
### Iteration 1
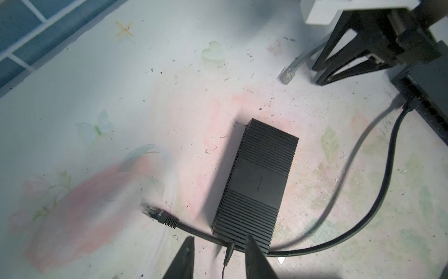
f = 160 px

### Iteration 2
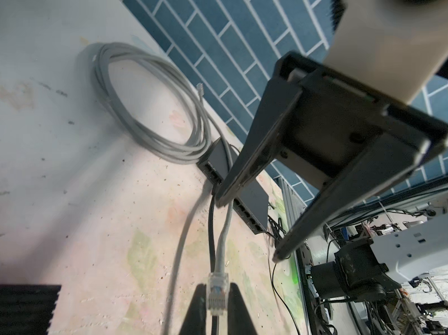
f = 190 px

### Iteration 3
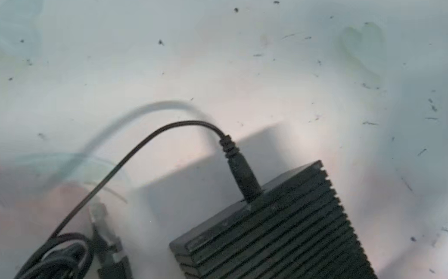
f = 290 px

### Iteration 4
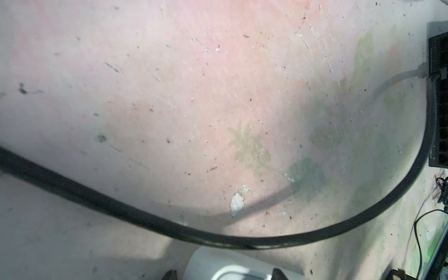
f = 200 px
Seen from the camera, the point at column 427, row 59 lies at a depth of 10.2 inches.
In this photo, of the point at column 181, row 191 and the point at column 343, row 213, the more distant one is the point at column 343, row 213.
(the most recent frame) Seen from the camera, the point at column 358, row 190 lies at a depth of 7.2 inches.
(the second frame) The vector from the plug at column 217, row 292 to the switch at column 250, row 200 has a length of 10.1 inches.
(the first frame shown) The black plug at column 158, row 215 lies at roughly 7.6 inches from the camera.
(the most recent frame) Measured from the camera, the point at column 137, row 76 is 3.4 inches away.
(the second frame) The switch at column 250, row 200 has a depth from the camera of 13.3 inches.
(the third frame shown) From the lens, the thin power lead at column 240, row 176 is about 5.2 inches away.
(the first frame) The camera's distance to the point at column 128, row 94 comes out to 8.7 inches.
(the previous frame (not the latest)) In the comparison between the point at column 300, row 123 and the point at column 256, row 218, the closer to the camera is the point at column 256, row 218.
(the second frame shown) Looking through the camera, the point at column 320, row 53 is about 17.6 inches away.
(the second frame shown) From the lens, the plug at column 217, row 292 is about 3.3 inches away.
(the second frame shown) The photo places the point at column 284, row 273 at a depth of 14.0 inches.
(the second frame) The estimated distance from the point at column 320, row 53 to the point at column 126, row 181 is 18.7 inches.
